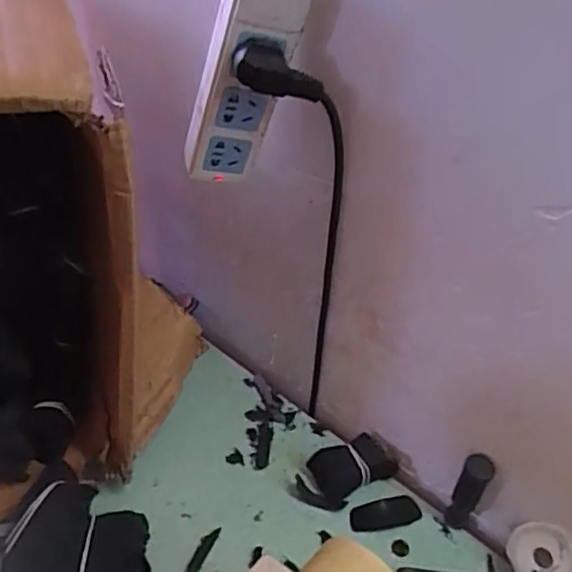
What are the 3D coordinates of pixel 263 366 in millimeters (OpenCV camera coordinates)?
(-25, 88, 651)

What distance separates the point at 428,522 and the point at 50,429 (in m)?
0.341

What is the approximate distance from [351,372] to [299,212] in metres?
0.163

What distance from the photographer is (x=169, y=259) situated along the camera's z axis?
0.679m

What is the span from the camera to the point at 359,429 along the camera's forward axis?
22.77 inches

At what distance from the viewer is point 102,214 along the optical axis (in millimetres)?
544

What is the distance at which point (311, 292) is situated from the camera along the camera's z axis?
544 millimetres

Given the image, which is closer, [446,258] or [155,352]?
[446,258]

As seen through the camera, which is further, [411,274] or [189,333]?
[189,333]

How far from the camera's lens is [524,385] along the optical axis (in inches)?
17.21

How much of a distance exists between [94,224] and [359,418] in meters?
0.311

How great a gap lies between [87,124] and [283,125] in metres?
0.175

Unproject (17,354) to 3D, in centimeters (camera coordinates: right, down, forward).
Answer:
(-23.8, 6.1, 52.6)

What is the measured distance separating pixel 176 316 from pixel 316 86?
0.252 metres

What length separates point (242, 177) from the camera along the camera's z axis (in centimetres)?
49.1

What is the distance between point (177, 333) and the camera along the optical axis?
54.5 centimetres

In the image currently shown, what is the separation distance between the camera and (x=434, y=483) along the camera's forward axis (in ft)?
1.794

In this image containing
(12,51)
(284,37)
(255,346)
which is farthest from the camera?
(255,346)

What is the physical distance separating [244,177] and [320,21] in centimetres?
13.8

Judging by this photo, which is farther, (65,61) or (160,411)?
(160,411)

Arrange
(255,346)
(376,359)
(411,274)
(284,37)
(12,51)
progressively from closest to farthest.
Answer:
1. (12,51)
2. (284,37)
3. (411,274)
4. (376,359)
5. (255,346)

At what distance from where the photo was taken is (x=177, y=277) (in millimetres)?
684

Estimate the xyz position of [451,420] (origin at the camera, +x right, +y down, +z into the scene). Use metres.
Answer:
(0.140, 0.114, 0.501)
